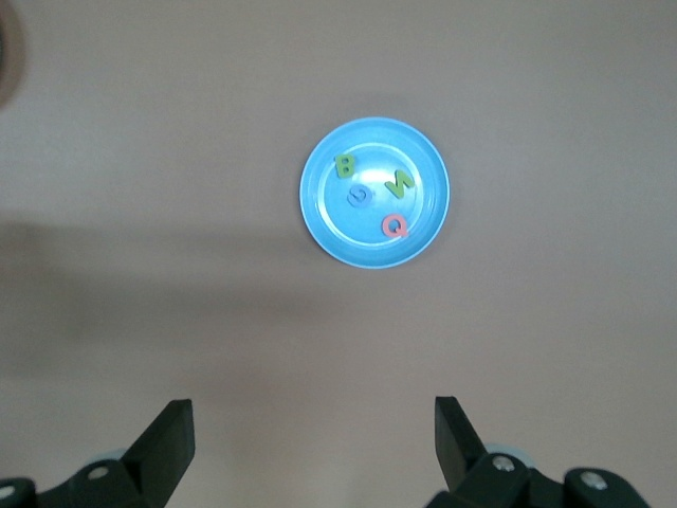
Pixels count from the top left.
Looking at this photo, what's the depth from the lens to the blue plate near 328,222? Depth: 55.8 cm.
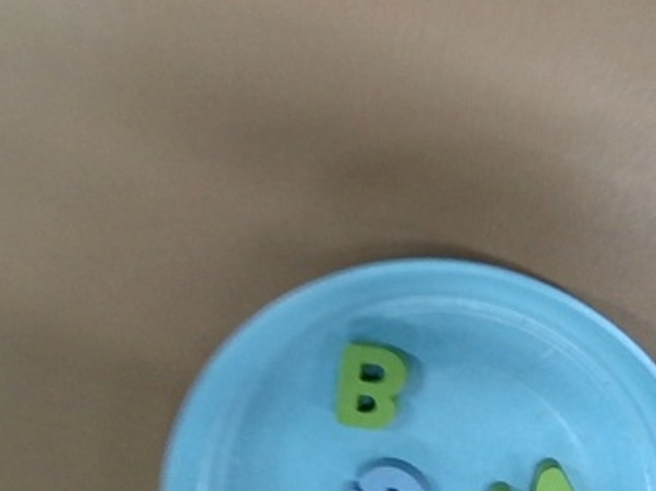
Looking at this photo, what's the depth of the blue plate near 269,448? Depth: 28.7 cm.
